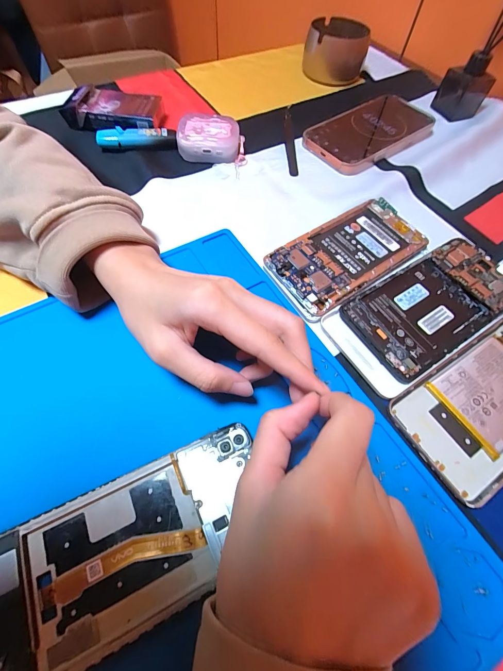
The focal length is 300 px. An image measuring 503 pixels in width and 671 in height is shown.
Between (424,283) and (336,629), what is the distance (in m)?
0.237

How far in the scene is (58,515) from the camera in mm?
160

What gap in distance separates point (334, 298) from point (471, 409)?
120 millimetres

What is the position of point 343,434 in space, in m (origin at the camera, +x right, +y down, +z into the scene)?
(0.035, 0.037, 0.113)

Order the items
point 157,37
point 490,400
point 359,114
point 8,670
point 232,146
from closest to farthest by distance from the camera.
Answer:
point 8,670 < point 490,400 < point 232,146 < point 359,114 < point 157,37

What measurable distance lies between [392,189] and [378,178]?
26 mm

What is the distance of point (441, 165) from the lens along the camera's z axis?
339mm

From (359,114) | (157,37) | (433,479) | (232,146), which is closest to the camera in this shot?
(433,479)

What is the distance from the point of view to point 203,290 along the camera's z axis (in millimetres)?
161

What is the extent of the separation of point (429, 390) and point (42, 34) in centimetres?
132.0

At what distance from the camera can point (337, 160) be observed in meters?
0.328

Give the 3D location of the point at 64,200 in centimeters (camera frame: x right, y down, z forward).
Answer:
(-12.5, -9.0, 20.0)

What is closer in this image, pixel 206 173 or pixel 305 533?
pixel 305 533

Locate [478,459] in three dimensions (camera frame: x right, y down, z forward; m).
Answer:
(0.145, 0.080, 0.192)

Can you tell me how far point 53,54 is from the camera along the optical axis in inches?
35.37

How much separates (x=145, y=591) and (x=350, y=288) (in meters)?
0.231

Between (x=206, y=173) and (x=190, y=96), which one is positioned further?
(x=190, y=96)

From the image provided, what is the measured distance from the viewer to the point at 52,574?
0.493 ft

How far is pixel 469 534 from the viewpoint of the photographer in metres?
0.171

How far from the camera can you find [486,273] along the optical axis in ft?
0.826

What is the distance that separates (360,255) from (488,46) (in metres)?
0.340

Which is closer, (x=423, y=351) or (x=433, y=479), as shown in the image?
(x=433, y=479)

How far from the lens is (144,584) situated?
0.497 ft
